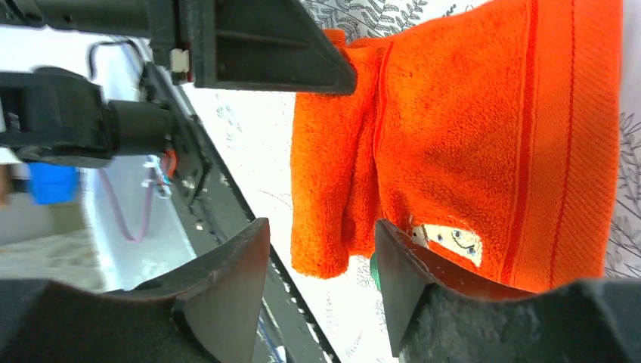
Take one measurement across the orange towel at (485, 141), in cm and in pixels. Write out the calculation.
Actual span ≈ 14.6 cm
Opposite edges: (293, 136), (616, 146)
Span in the image = √((616 - 293)² + (146 - 136)²) = 323 px
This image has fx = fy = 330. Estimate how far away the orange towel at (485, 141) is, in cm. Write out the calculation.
Distance from the camera = focal length · actual span / span in the image = 330 · 14.6 / 323 = 14.9 cm
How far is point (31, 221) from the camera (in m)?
1.95
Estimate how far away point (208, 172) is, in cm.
35.0
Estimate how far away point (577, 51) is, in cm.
11.8
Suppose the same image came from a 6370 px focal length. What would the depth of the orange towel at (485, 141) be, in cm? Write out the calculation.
Distance from the camera = focal length · actual span / span in the image = 6370 · 14.6 / 323 = 287.9 cm
